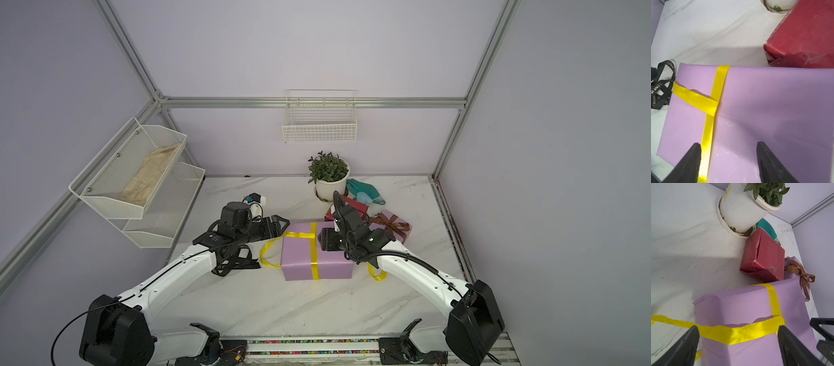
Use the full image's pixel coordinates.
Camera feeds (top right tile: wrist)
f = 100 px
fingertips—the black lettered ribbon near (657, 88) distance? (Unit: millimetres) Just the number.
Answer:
441
